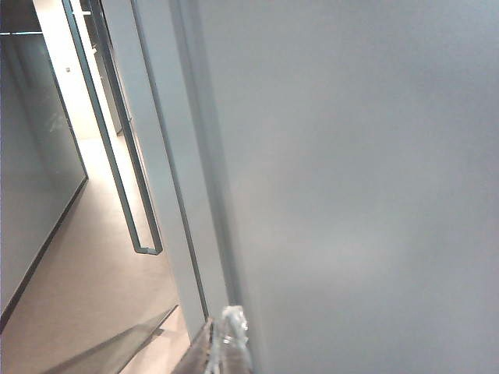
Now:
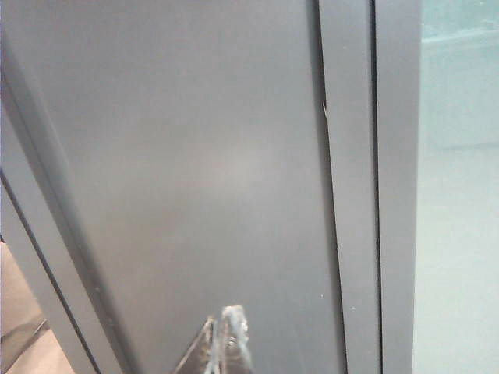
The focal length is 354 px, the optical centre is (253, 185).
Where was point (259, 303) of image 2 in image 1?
out of view
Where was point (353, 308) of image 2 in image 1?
out of view
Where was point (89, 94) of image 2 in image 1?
[293, 303]
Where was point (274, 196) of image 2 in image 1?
out of view
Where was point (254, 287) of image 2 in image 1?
out of view
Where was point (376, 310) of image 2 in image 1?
out of view
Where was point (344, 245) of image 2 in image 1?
out of view
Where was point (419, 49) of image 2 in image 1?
out of view
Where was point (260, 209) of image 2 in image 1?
out of view
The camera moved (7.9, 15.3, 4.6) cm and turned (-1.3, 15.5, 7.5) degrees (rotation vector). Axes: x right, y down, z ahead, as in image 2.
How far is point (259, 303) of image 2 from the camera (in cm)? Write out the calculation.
Match in image 1: out of view, so can't triangulate
Estimated depth ≈ 31.4 cm
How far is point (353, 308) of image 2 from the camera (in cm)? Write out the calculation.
Match in image 1: out of view, so can't triangulate
Estimated depth ≈ 30.3 cm
